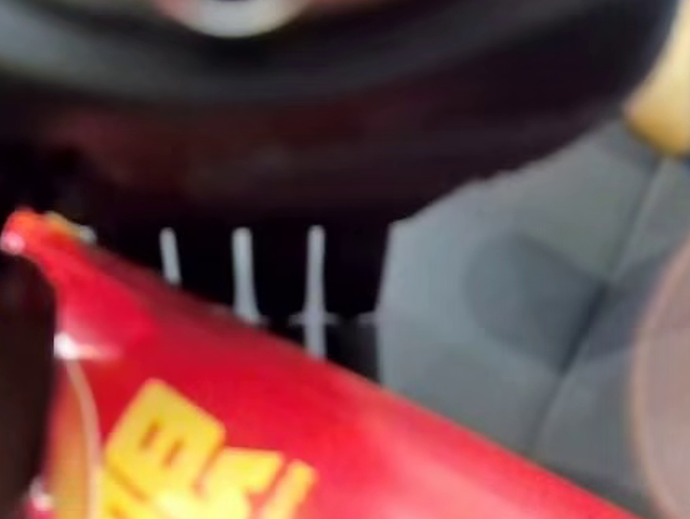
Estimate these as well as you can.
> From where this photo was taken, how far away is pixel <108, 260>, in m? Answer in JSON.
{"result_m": 0.090}
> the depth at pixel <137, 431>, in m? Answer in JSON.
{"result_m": 0.078}
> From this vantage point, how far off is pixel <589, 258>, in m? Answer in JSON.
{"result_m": 0.318}
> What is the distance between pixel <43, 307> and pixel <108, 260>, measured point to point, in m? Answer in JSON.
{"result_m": 0.024}
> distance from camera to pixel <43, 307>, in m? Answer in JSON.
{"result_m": 0.067}
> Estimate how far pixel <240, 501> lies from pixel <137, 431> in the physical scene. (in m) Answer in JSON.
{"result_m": 0.022}
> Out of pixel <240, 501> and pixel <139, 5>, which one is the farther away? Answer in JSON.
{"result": "pixel <240, 501>"}
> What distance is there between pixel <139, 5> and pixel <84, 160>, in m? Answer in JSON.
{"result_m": 0.021}
